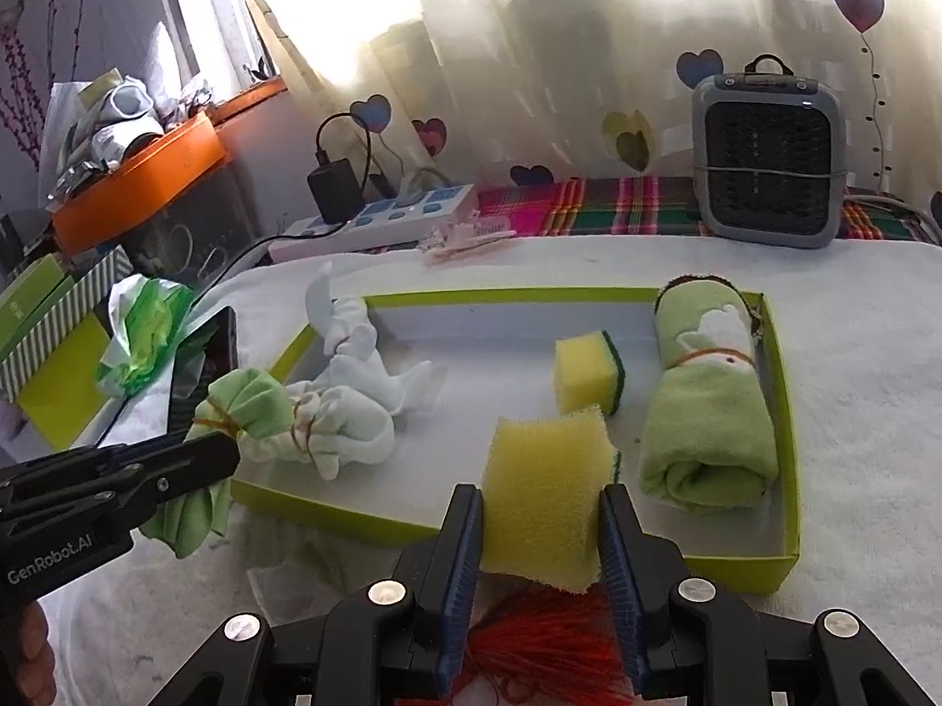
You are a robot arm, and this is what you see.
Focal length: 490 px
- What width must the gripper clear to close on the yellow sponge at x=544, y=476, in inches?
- 1.1 inches
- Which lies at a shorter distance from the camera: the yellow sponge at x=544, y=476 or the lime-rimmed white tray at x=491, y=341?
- the yellow sponge
